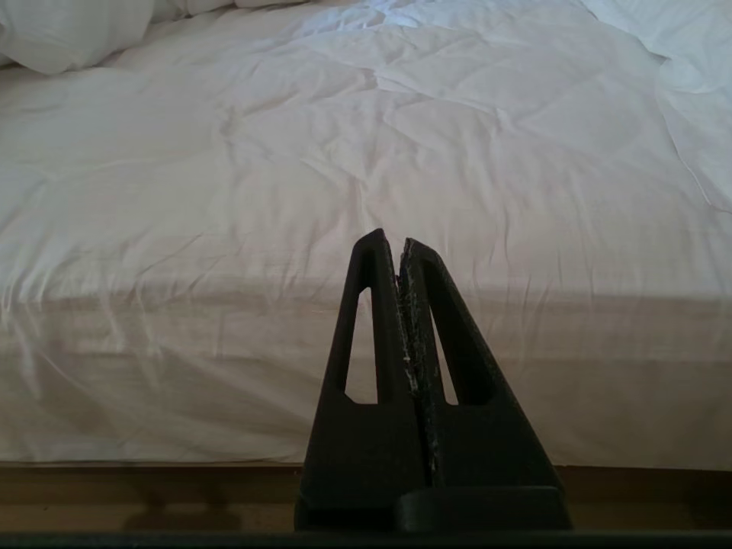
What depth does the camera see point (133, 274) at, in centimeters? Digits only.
41.7
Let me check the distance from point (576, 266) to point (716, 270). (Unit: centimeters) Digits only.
11.3
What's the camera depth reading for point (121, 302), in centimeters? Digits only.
41.9
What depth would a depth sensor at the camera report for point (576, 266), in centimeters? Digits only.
39.9
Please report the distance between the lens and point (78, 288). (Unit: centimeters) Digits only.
41.9
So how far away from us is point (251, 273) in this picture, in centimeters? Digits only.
40.8
